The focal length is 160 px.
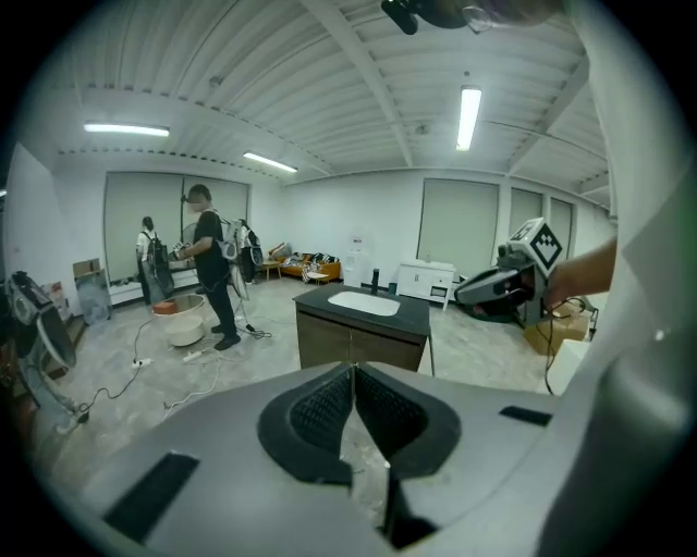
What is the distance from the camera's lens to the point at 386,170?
3274mm

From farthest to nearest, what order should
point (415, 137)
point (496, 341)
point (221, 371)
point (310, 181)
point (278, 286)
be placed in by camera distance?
point (310, 181), point (278, 286), point (415, 137), point (496, 341), point (221, 371)

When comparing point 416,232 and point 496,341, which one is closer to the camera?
point 496,341

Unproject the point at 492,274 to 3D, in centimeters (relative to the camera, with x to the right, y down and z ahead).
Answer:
(24.4, -0.6, 23.4)

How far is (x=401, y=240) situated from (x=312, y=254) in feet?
7.876

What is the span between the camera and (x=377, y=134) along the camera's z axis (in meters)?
2.169

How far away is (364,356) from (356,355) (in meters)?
0.048

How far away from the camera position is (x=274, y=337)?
69.63 inches

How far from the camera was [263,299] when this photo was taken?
2.802 m

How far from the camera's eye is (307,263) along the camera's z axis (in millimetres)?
4102

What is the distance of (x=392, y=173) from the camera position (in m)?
3.239

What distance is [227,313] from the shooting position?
1452 millimetres

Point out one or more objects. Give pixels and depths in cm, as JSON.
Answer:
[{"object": "sink cabinet", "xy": [365, 327], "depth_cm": 82.6}]

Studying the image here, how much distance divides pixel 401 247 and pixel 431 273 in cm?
98.7

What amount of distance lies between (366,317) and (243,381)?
4.007 ft

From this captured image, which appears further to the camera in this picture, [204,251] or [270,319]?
[270,319]

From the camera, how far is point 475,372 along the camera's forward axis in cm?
130.0

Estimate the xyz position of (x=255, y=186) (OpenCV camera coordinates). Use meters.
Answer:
(-2.729, -2.587, 3.874)
